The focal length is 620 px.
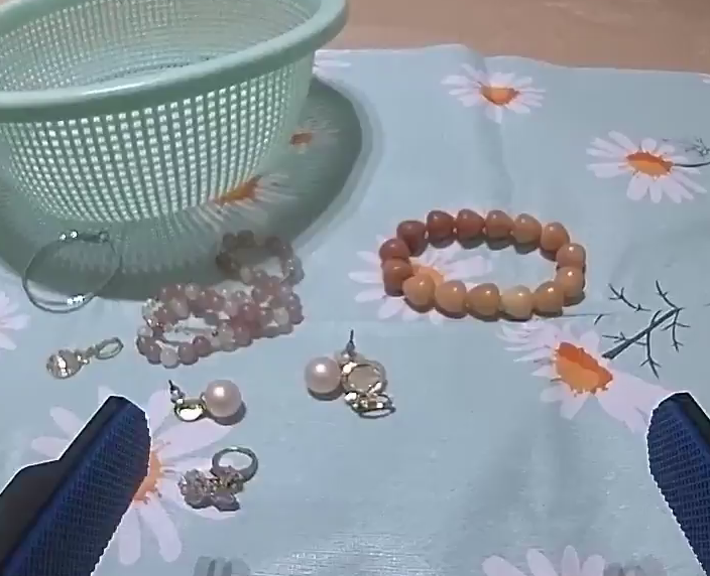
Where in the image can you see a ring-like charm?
[222,475]

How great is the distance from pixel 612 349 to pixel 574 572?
0.283 feet

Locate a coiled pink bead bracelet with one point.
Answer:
(222, 314)

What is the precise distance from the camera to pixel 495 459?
17.5cm

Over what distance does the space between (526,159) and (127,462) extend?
23.6 centimetres

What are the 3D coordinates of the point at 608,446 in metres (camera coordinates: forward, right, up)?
(0.174, 0.076, -0.050)

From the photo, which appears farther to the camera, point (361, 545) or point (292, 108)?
point (292, 108)

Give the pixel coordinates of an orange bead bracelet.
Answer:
(484, 264)

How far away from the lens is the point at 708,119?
0.307 meters

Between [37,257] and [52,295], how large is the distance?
28 mm

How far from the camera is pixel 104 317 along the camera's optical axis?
0.226m

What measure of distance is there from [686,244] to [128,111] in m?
0.226

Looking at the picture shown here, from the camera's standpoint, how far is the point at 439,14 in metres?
0.447

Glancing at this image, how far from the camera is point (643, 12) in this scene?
462mm

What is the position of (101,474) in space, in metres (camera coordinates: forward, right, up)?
(0.095, -0.042, -0.032)

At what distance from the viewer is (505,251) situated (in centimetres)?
24.9

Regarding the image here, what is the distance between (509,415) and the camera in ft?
0.613

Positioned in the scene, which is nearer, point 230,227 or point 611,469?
point 611,469

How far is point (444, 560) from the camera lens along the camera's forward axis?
0.152m

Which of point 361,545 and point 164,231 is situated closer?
point 361,545
